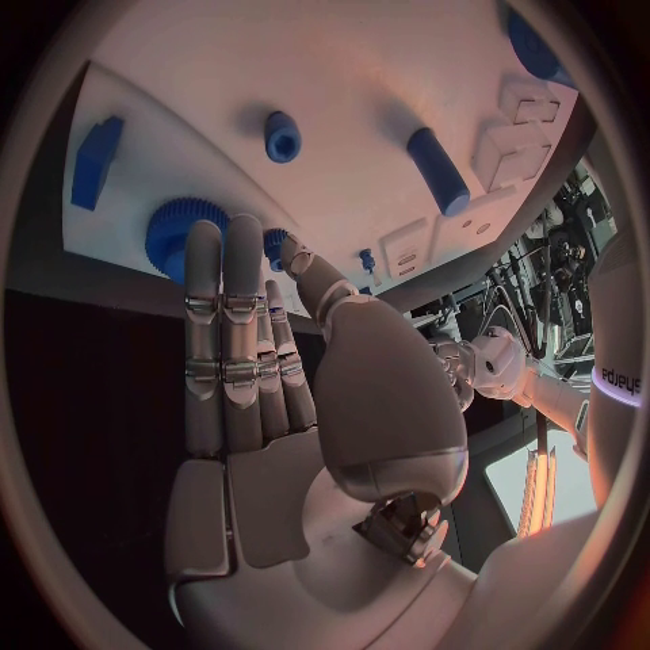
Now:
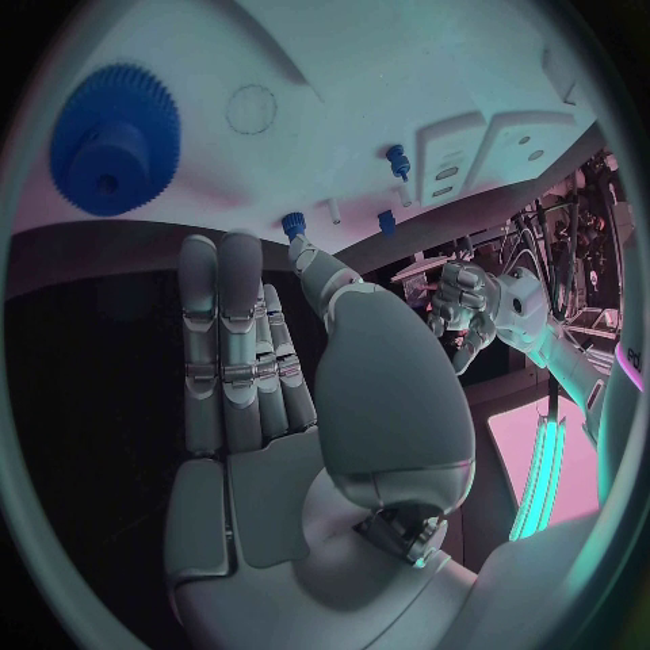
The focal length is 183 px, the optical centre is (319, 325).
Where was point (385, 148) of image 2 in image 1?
[357, 252]
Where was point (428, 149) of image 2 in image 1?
[387, 250]
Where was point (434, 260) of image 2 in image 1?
[421, 319]
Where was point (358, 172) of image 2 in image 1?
[340, 267]
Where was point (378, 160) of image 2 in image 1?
[354, 259]
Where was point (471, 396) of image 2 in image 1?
hidden
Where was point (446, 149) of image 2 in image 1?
[401, 247]
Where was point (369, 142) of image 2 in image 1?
[346, 251]
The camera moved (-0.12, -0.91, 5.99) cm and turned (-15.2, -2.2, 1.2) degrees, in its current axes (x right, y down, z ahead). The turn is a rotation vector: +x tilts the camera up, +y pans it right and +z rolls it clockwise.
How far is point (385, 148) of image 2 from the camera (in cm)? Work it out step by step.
Same point in image 1: (357, 252)
Lens distortion: too large to triangulate
Estimated depth ≈ 10.1 cm
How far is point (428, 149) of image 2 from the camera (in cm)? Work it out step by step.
Same point in image 1: (387, 250)
Lens distortion: too large to triangulate
Estimated depth ≈ 9.4 cm
